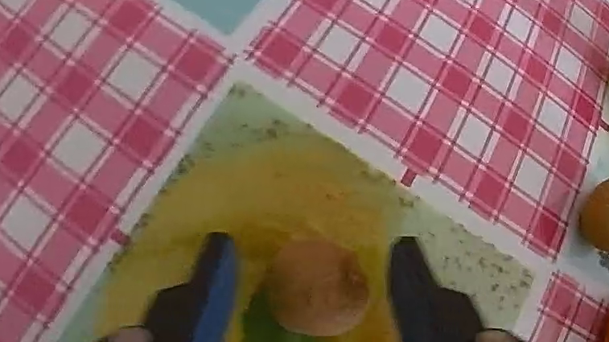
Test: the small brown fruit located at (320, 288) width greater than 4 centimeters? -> no
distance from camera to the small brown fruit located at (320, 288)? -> About 11.2 centimeters from the camera.
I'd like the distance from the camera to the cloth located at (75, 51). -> About 13.8 centimeters from the camera.
